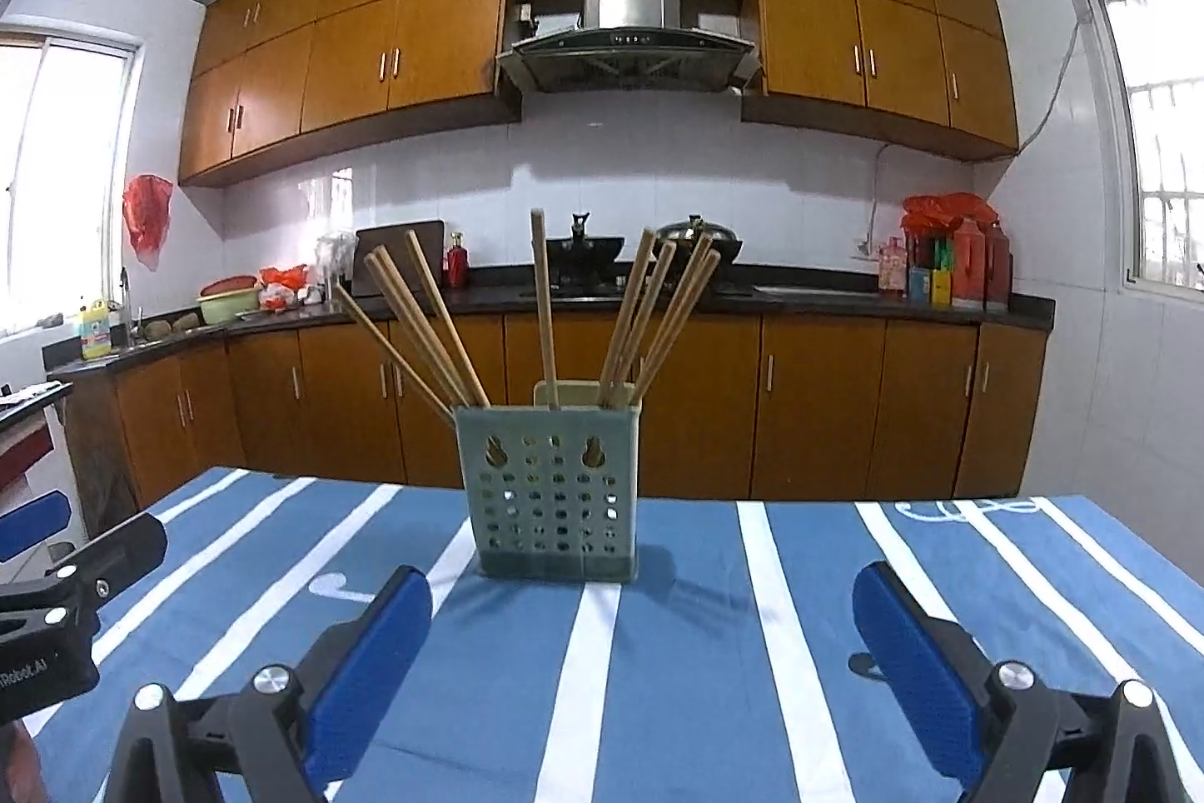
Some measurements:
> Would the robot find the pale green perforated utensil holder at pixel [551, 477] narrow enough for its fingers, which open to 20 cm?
Yes
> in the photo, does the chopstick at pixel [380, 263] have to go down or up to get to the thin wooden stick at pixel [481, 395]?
Down
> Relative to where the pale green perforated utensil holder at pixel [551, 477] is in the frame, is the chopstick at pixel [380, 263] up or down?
Up
